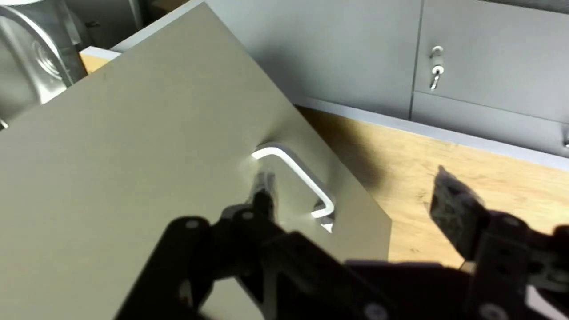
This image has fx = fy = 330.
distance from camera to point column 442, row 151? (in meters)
That's 0.498 meters.
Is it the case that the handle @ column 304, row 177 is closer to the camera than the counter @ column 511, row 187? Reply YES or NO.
YES
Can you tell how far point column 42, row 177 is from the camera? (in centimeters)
The camera is 18.8 centimeters from point column 42, row 177.
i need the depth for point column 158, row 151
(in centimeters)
I'd estimate 23.9 centimeters.
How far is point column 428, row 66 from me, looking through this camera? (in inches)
I'd say 26.3 inches.
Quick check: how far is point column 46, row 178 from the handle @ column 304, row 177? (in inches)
It comes to 7.5 inches.
